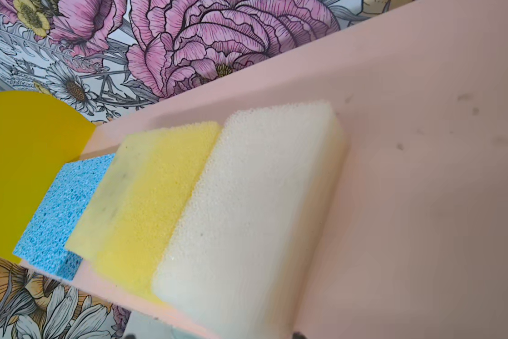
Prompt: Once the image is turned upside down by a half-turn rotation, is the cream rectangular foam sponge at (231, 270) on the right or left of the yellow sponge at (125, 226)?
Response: Left

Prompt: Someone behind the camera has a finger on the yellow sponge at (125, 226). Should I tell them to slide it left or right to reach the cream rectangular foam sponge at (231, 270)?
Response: Right

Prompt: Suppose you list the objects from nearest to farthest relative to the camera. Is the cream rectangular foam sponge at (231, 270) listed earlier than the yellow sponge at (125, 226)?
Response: Yes

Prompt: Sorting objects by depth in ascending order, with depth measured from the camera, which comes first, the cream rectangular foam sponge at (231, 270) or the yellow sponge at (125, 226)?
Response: The cream rectangular foam sponge

